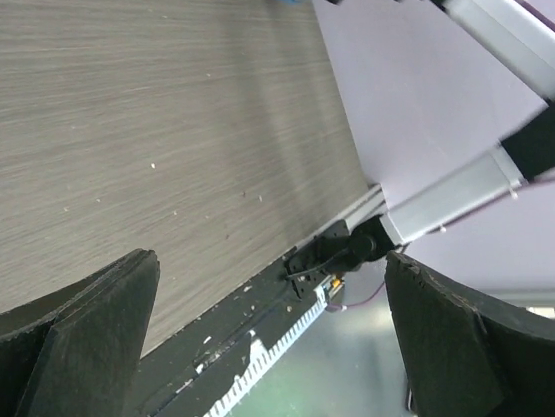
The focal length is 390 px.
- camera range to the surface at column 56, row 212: 14.7 inches
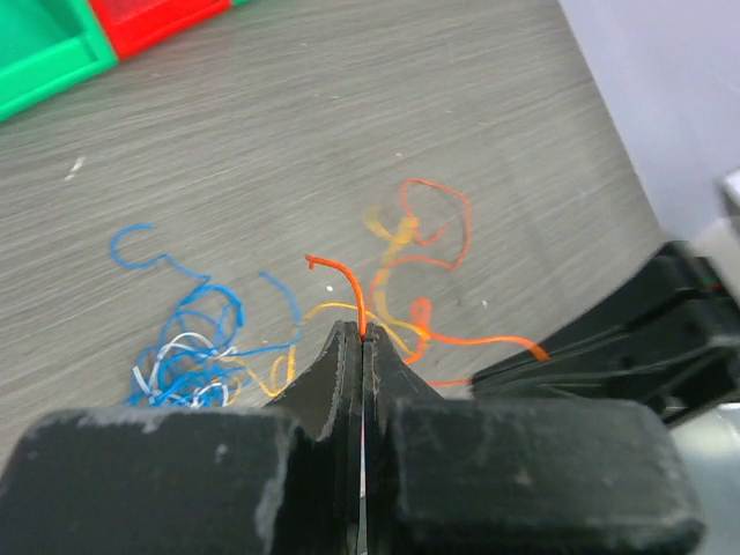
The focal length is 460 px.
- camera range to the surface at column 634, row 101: 25.9 inches
